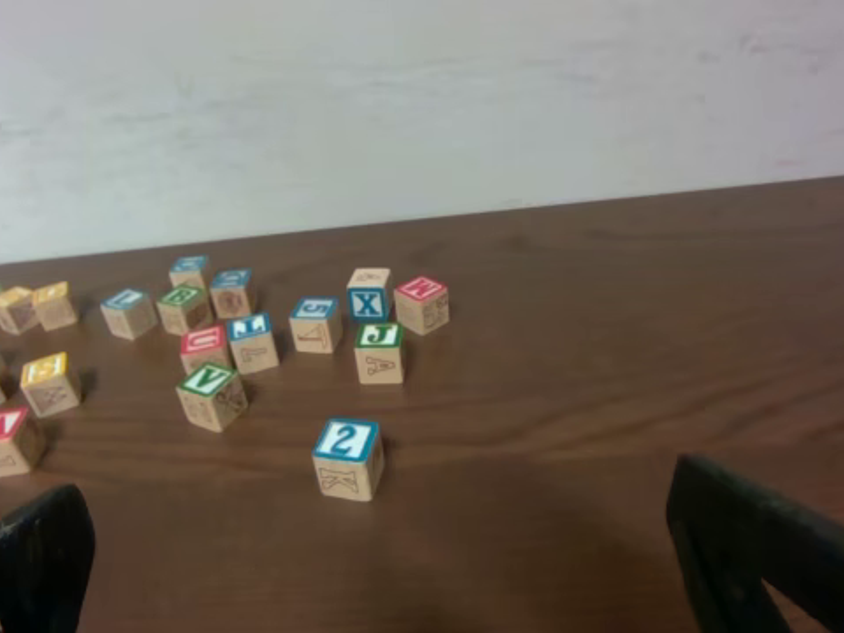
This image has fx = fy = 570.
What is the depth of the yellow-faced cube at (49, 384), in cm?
40.0
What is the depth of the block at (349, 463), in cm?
30.3
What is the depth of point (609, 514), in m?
0.279
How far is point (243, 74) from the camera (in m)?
0.547
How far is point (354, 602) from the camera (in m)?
0.258
